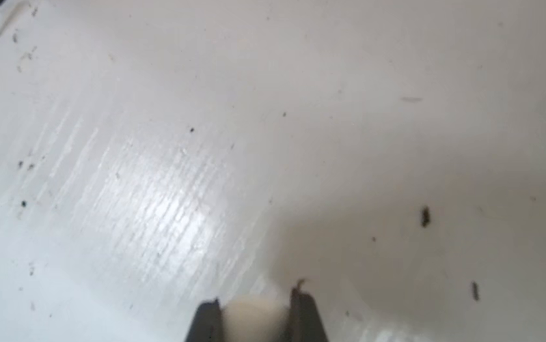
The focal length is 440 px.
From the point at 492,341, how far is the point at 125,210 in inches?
4.01

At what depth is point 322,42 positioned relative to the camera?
113 mm

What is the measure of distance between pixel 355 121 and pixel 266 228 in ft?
0.120

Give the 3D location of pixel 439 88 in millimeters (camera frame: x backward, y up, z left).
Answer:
(-113, 21, -43)

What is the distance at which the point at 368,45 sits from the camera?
112 mm

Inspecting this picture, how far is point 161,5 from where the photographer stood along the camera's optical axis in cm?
11.4

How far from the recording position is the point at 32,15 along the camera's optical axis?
118 mm

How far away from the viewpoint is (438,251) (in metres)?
0.122

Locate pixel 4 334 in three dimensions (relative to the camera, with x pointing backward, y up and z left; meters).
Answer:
(-0.138, -0.044, 0.080)

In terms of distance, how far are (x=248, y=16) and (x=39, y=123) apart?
0.222ft

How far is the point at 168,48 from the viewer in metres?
0.116

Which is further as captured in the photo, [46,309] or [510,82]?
[46,309]

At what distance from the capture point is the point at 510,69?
110mm

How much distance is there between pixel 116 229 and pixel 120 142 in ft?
0.076

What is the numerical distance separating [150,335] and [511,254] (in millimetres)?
99

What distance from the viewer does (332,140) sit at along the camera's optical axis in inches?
4.65

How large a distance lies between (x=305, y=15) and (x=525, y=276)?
8.3 centimetres

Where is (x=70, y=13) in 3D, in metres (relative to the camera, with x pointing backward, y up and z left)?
(-0.117, 0.042, 0.058)

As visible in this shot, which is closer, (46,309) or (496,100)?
(496,100)

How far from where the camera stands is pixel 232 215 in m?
0.125
